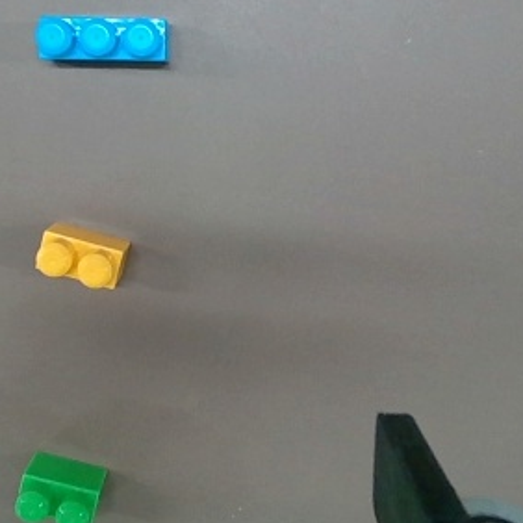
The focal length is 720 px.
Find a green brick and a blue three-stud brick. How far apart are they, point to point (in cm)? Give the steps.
Green brick: pixel (62, 492), depth ≈ 56.2 cm
Blue three-stud brick: pixel (102, 39), depth ≈ 52.1 cm
Difference across the image ≈ 35.1 cm
Depth difference = 56.2 − 52.1 = 4.1 cm
Distance = √(difference across the image² + depth difference²) = √(35.1² + 4.1²) = 35.3 cm
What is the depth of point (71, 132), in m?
0.58
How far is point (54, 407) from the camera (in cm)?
59.9
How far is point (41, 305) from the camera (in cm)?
59.1
